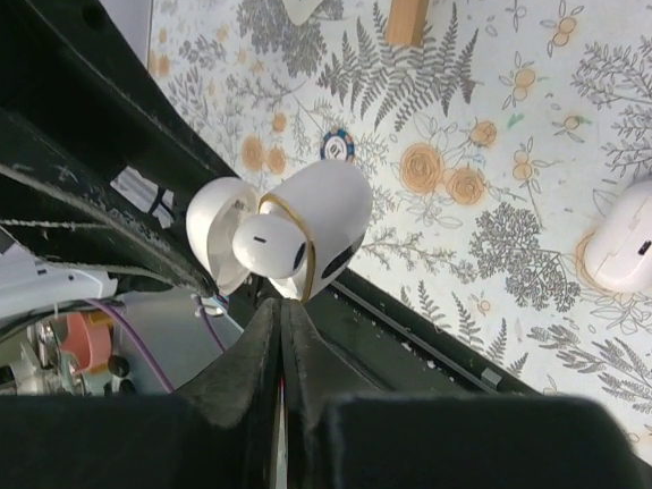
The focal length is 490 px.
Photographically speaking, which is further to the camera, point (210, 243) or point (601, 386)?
point (601, 386)

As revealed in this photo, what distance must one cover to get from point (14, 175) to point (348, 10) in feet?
1.180

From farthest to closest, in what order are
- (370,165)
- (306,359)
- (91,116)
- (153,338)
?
(153,338)
(370,165)
(91,116)
(306,359)

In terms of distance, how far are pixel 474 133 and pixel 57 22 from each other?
11.52 inches

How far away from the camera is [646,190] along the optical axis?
281 mm

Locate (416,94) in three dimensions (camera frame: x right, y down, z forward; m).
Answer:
(0.070, -0.117, 0.390)

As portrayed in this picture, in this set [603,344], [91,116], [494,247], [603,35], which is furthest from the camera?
[494,247]

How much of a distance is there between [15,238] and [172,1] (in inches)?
21.35

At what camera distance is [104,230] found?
0.150 m

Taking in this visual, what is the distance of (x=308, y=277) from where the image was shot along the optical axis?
12.9cm

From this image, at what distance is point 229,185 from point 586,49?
0.274 metres

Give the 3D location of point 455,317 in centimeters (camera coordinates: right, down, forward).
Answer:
(10.1, 5.8, 39.8)

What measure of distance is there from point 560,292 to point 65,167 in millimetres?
314

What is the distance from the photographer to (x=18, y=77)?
149mm

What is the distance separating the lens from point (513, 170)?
348 mm

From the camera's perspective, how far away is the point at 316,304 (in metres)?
0.505

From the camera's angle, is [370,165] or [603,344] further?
[370,165]

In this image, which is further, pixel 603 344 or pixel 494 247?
pixel 494 247

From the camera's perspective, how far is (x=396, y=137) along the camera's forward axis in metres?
0.410

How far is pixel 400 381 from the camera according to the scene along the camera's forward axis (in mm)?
446

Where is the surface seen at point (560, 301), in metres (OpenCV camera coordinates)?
(0.156, 0.038, 0.341)

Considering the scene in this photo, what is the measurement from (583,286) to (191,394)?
317mm

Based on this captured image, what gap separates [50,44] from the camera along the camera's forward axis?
5.71 inches
